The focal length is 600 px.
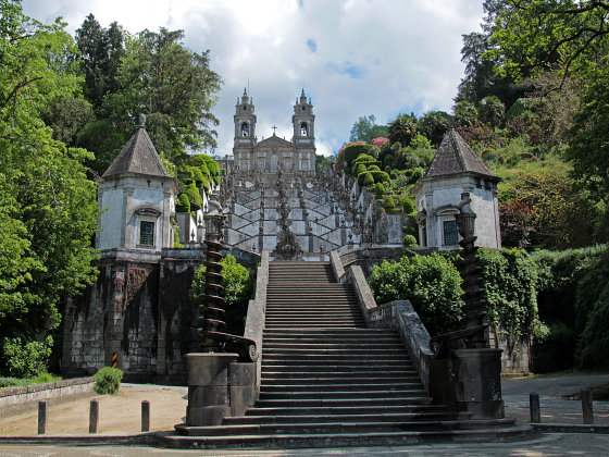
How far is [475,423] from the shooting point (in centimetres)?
1182

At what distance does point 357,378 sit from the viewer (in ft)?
46.2

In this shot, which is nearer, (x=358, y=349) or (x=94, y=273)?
(x=358, y=349)

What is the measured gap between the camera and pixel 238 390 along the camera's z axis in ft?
40.3

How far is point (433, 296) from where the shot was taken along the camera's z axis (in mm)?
20703

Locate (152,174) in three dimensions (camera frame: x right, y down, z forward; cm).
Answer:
(-684, -243, 2712)

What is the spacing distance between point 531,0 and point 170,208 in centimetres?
1714

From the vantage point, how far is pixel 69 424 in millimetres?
15139

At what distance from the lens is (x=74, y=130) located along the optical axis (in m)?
35.2

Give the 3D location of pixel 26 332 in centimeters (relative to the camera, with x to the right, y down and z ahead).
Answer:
(-1083, 405, 2345)

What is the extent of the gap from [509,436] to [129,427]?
8.61m

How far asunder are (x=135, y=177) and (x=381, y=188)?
95.7 feet

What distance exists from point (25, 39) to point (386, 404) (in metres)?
14.1

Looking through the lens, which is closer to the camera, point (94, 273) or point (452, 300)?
point (452, 300)

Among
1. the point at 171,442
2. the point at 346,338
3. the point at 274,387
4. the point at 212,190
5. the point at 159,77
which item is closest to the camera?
the point at 171,442

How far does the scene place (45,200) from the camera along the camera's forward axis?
72.1 feet

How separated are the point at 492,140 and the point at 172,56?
90.8 feet

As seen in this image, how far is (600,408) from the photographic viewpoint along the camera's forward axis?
1557cm

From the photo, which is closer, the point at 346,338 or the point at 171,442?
the point at 171,442

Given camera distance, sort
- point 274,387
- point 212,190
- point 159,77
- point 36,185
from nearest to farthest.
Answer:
1. point 274,387
2. point 36,185
3. point 159,77
4. point 212,190

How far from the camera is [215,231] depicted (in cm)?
1383

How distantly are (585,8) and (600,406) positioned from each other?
1110 centimetres

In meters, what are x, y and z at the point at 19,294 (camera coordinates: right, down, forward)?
(-8.04, 1.85, 16.95)
